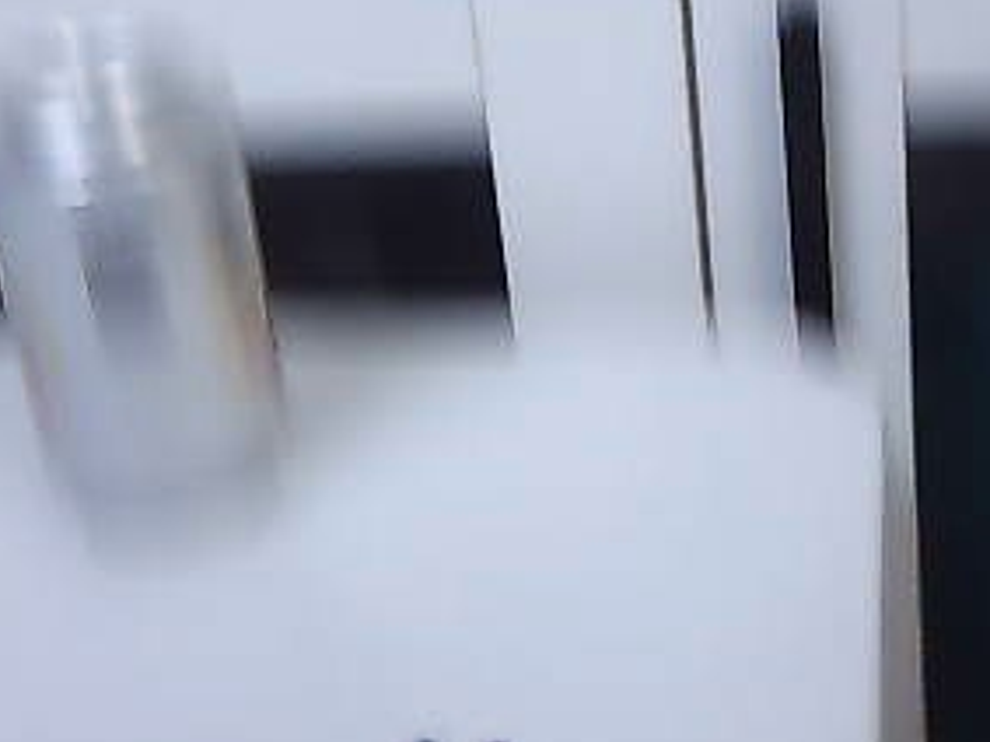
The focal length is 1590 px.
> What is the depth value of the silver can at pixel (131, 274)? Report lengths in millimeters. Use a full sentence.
Along the camera's viewing axis, the silver can at pixel (131, 274) is 395 mm out.
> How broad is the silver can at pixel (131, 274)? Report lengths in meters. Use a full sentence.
Measured across, the silver can at pixel (131, 274) comes to 0.064 m.
